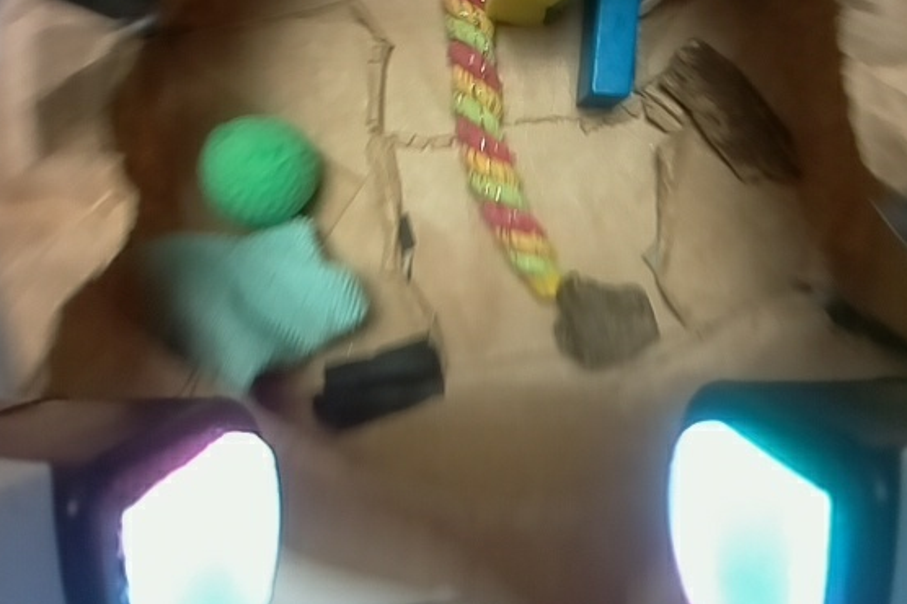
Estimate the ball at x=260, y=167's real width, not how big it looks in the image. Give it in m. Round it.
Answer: About 0.04 metres
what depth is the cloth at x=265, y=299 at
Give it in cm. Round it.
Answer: About 19 centimetres
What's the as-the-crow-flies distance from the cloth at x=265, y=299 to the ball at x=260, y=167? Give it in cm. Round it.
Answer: About 5 centimetres
